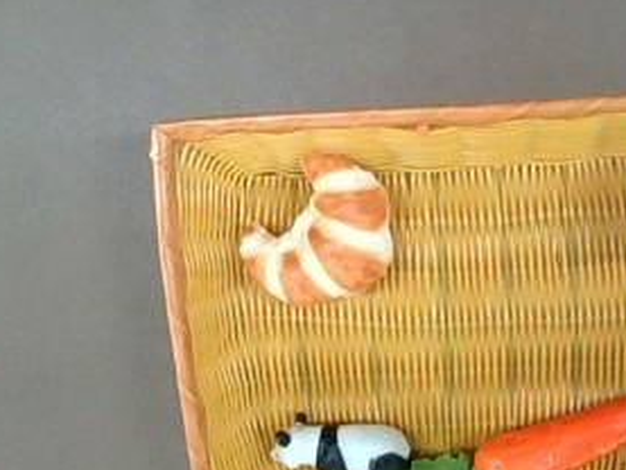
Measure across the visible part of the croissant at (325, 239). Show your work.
Actual size ≈ 9.8 cm
Edge pixels: (279, 300), (373, 176)
Apparent size = √((373 − 279)² + (300 − 176)²) = 156 px
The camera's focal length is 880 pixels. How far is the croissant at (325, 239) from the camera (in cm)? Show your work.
Distance = focal length × actual size / apparent size = 880 × 9.8 / 156 = 55.3 cm
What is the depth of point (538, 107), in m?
0.52
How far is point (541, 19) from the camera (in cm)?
56.8
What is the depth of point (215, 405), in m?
0.55
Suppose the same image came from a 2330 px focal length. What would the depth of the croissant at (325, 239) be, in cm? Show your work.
Distance = focal length × actual size / apparent size = 2330 × 9.8 / 156 = 146.4 cm
